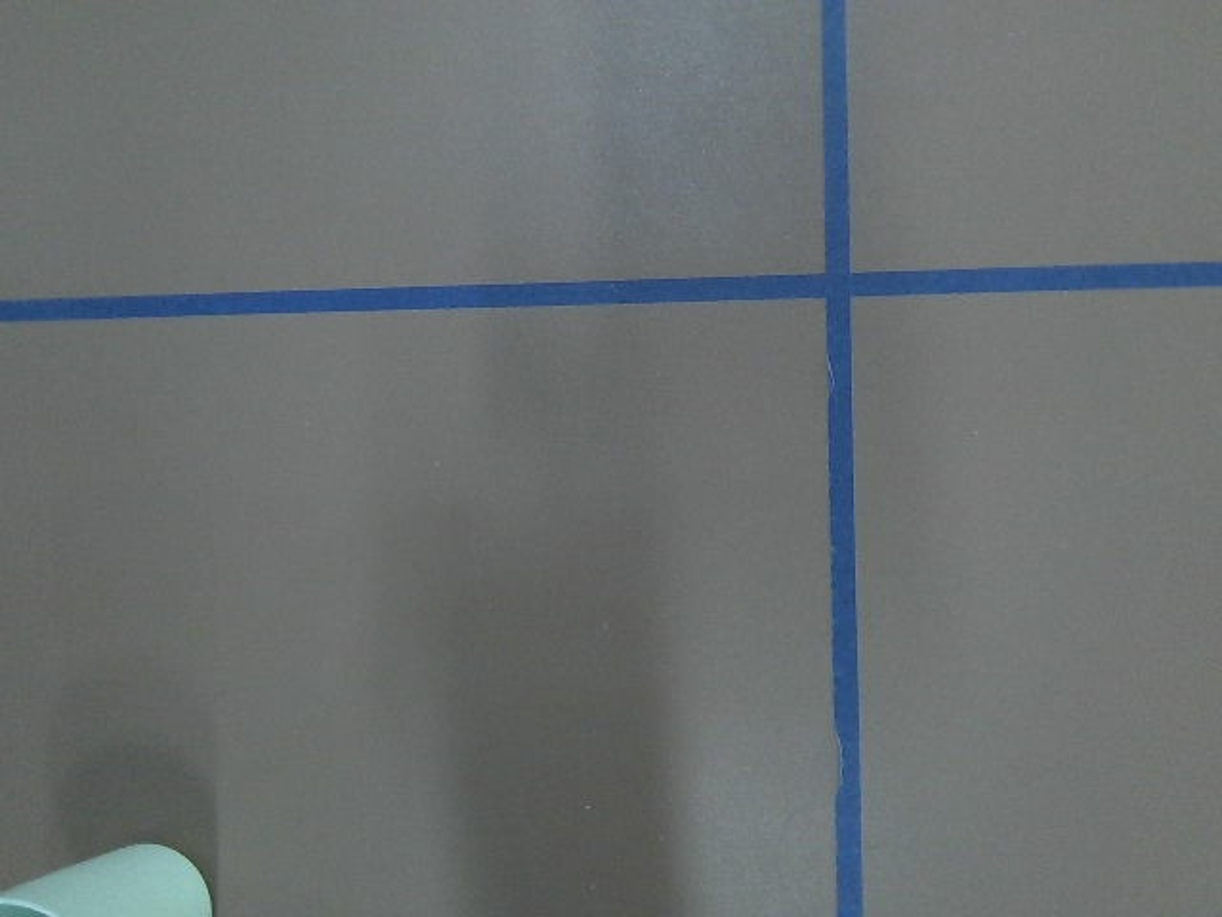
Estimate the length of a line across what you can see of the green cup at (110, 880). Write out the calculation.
True span ≈ 6.8 cm
Edge pixels: (35, 880), (203, 880)
Span in pixels = 203 - 35 = 168 px
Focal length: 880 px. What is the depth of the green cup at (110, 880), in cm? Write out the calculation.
Distance = focal length × true span / span in pixels = 880 × 6.8 / 168 = 35.6 cm
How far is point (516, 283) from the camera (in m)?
0.383
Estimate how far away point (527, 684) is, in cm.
37.0
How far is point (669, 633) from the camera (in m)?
0.367
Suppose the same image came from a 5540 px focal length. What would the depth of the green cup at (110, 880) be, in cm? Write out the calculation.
Distance = focal length × true span / span in pixels = 5540 × 6.8 / 168 = 224.2 cm
